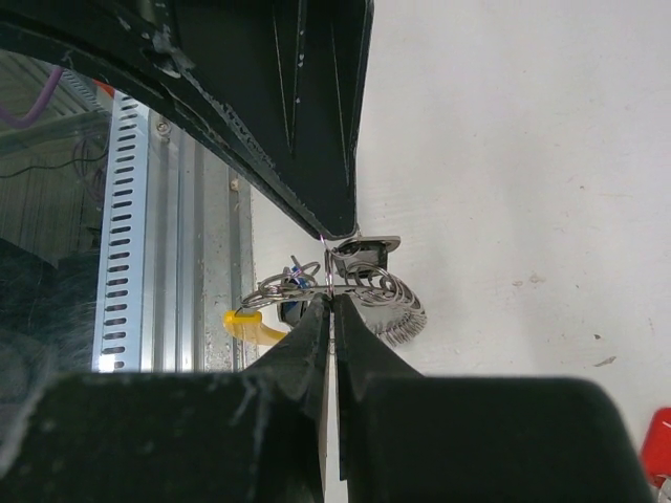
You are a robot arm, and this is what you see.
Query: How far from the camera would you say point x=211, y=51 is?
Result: ~0.106 m
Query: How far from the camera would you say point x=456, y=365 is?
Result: ~0.275 m
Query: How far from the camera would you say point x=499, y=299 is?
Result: ~0.285 m
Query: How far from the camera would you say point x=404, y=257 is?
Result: ~0.301 m
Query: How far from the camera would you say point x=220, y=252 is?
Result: ~0.323 m
